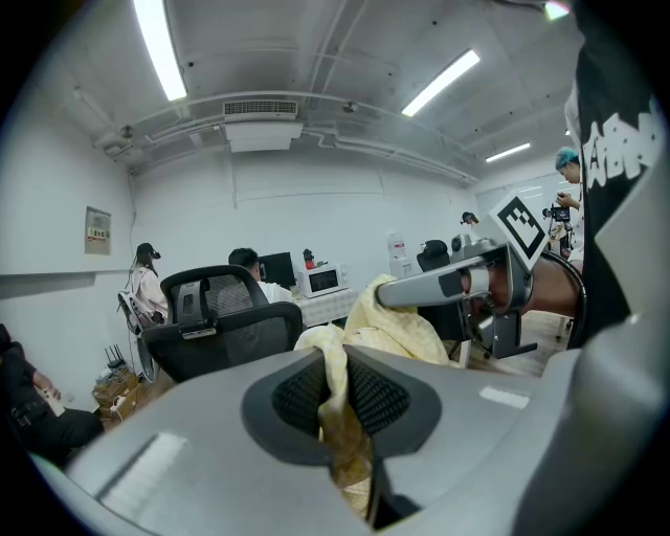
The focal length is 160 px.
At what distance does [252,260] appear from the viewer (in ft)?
3.193

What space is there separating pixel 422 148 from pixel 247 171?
3713 millimetres

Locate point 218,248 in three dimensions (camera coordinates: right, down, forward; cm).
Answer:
(-165.7, -24.7, 194.2)

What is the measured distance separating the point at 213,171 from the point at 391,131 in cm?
334.6

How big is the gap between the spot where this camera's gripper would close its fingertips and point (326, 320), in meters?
1.347

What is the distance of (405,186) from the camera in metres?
3.101

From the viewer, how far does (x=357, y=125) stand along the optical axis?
2.288 meters

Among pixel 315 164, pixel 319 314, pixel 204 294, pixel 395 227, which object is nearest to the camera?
pixel 204 294

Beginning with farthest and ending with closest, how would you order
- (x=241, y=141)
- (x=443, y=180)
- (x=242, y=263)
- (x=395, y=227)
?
(x=443, y=180) → (x=395, y=227) → (x=241, y=141) → (x=242, y=263)

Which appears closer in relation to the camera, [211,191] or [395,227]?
[211,191]

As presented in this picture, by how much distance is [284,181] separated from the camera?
2.245 m

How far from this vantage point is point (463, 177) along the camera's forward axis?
136.42 inches

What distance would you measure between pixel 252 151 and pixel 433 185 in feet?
13.682

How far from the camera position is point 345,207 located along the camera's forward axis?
8.541 ft

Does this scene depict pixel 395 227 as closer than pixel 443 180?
Yes

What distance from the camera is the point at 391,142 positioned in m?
2.606

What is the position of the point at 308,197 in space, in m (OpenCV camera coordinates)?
(-0.426, -1.094, 2.379)

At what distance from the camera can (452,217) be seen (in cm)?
375.5

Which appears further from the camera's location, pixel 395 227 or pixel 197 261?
pixel 395 227

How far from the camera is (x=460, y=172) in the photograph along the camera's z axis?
315.3 centimetres

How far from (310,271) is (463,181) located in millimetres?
6085

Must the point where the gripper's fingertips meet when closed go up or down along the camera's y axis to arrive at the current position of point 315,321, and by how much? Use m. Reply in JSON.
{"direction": "down", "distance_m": 0.438}

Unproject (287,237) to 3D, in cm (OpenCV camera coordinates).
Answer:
(-71.2, -43.2, 228.2)

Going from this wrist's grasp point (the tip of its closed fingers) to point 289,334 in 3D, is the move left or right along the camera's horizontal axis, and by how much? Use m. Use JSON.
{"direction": "left", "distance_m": 0.147}

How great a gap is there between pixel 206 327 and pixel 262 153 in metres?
2.799

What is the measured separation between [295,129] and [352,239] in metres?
1.865

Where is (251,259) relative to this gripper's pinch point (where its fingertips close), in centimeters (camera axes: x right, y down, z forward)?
(-55.4, -9.9, 85.6)
